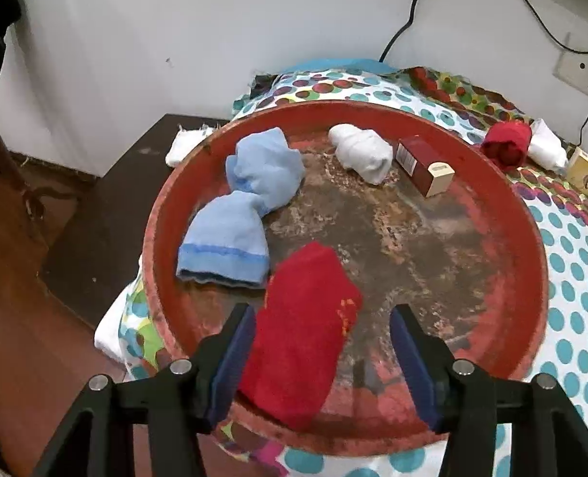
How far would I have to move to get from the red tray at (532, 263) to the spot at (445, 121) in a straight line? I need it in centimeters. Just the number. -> 24.4
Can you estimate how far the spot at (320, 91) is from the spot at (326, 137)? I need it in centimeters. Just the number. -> 8.0
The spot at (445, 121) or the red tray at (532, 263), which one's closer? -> red tray at (532, 263)
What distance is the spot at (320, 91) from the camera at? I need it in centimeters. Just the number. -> 34.5
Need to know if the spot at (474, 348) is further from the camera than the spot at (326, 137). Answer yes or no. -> No
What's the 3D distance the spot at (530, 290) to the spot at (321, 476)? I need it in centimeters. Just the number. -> 20.6
